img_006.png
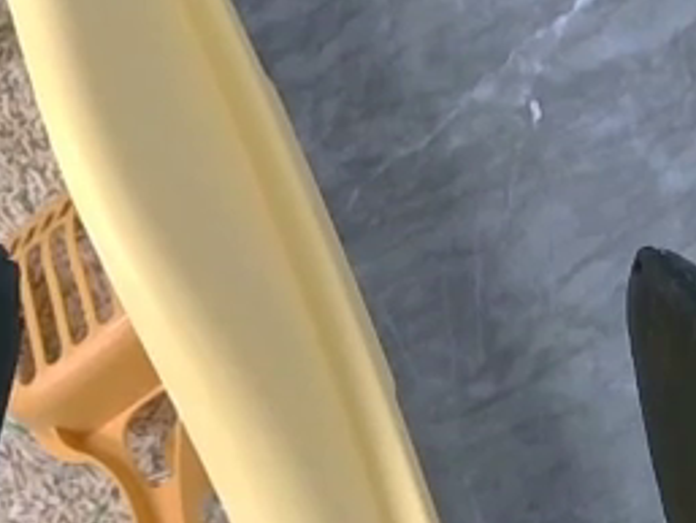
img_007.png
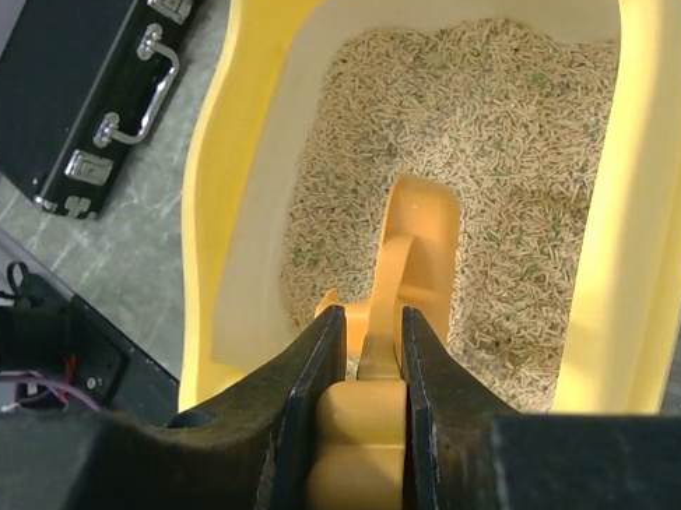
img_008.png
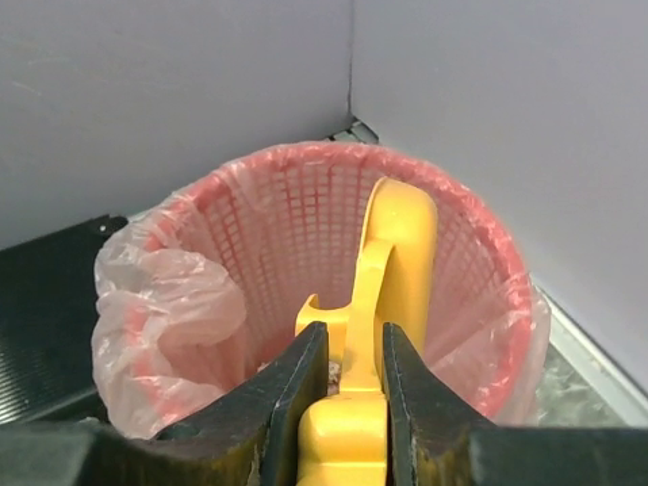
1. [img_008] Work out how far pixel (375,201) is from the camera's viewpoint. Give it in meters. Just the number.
0.220
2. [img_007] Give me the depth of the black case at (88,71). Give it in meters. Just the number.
0.552
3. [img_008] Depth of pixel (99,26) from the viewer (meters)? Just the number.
0.532
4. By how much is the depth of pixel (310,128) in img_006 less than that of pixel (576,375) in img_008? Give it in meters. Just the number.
0.125
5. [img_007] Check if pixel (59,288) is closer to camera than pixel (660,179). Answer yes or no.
No.
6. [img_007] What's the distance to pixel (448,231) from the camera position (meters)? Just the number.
0.218
